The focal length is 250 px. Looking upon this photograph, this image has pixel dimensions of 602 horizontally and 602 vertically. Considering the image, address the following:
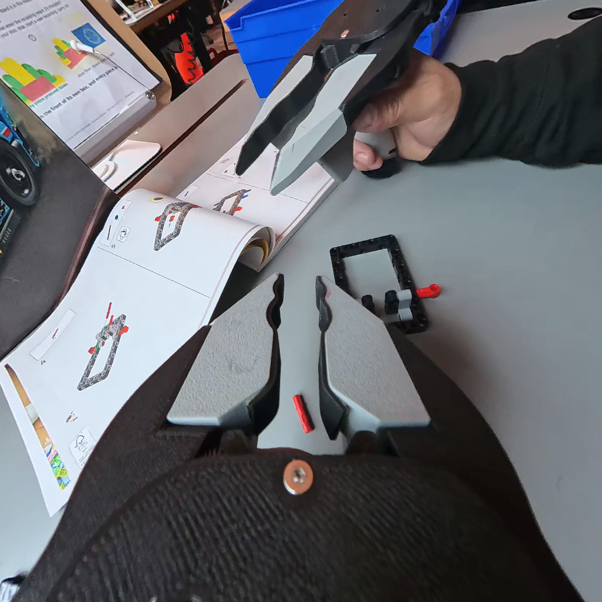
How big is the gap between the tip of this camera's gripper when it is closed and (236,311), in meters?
0.060

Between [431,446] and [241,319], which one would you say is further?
[241,319]

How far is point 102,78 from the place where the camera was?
1.135 feet

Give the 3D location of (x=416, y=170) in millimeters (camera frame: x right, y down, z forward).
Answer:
(118, -134, 258)

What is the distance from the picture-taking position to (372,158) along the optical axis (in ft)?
0.744

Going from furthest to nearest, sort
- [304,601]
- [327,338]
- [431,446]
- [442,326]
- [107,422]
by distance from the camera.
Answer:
[107,422], [442,326], [327,338], [431,446], [304,601]

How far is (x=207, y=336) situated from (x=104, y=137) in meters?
0.401

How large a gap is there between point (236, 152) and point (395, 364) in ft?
1.269

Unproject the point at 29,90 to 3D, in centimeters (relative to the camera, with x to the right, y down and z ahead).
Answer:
(-32.3, -25.1, 30.1)

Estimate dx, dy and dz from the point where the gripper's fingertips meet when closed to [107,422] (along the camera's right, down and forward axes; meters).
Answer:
(-0.150, 0.109, 0.043)

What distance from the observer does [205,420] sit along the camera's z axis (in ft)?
0.209

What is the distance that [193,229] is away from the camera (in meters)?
0.228

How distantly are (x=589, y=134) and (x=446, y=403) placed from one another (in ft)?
0.869

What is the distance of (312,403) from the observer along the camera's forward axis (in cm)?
16.8

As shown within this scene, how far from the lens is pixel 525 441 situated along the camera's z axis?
132mm

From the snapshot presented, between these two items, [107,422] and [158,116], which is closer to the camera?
[107,422]

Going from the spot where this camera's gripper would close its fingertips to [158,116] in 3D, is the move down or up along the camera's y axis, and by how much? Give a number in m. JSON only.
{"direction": "up", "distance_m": 0.380}

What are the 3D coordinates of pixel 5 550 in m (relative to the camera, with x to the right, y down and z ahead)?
(-0.196, 0.166, 0.168)

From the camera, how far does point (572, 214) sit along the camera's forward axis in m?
0.191

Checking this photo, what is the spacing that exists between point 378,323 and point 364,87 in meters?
0.145

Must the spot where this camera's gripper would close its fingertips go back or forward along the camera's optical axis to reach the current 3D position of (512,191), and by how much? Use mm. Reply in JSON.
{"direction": "forward", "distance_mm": 62}

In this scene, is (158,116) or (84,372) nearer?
(84,372)

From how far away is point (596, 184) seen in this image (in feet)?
0.652

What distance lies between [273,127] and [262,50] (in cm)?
30.7

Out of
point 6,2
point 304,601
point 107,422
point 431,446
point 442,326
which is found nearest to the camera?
point 304,601

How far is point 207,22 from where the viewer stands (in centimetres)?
339.4

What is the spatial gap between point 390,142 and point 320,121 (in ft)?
0.377
